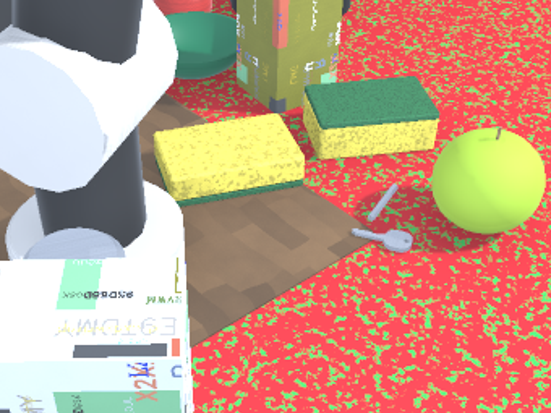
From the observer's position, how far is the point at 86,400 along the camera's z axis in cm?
33.8

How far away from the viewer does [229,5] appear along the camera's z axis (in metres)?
0.959

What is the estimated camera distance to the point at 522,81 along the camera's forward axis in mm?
830

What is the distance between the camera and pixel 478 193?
59.7cm

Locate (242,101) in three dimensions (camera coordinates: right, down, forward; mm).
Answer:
(-33, -101, 791)

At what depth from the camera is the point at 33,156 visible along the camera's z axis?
48.7 centimetres

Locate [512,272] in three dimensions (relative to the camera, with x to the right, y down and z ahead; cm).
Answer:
(17.1, 4.8, 60.8)

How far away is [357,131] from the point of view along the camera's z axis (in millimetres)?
703

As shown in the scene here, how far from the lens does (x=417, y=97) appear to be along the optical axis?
728 millimetres

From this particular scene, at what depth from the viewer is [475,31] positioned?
3.000ft
